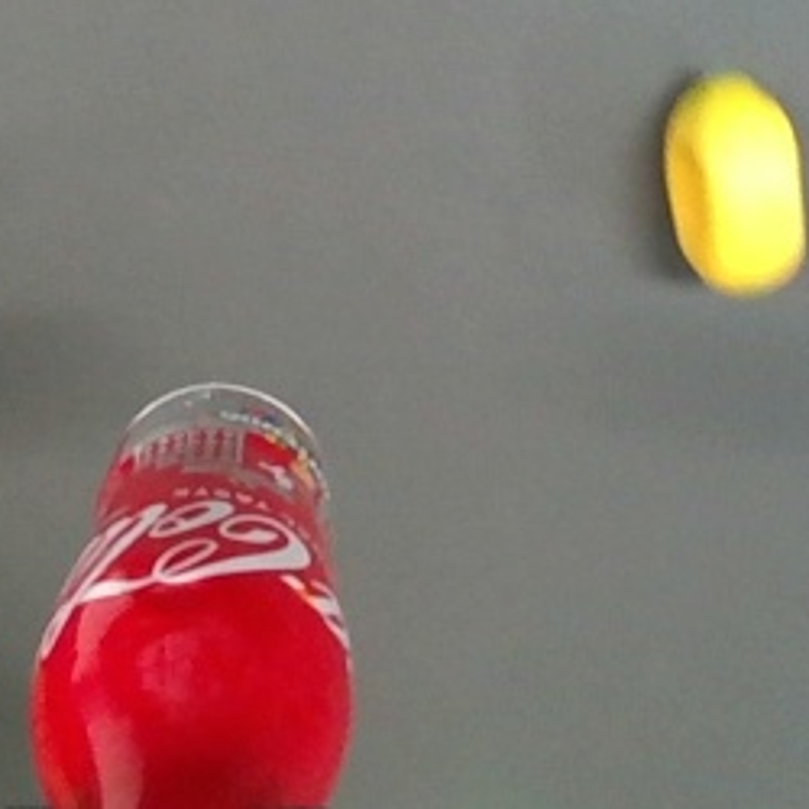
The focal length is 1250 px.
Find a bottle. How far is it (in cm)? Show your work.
Position in the image: (192, 694)
Endpoints: (41, 779), (332, 786)
Size in the image = sqrt((332 - 41)^2 + (786 - 779)^2) = 291 px
Real size: about 4.0 cm
Depth = focal length * real size / size in the image = 1250 * 4.0 / 291 = 17.2 cm
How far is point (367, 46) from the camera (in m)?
0.484
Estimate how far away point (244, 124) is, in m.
0.498
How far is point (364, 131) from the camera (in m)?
0.499
